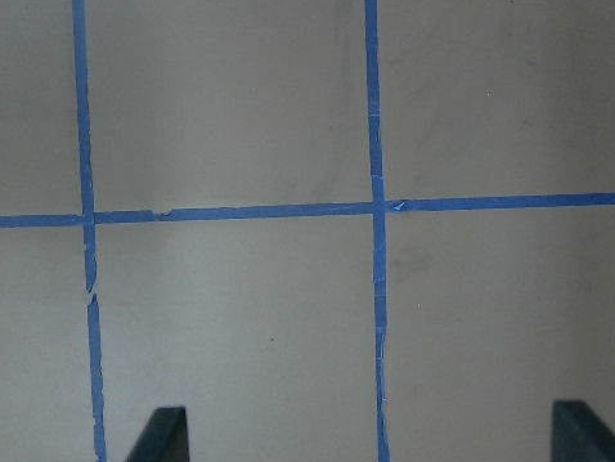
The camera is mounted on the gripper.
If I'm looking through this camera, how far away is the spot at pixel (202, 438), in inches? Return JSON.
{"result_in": 20.5}
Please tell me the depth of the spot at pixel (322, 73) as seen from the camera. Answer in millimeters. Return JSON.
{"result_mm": 488}
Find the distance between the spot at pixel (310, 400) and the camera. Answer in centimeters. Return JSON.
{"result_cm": 51.5}
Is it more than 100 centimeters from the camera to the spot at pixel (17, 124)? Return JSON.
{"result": false}
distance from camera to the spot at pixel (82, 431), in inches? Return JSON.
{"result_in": 20.7}
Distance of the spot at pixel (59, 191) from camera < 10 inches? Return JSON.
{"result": false}
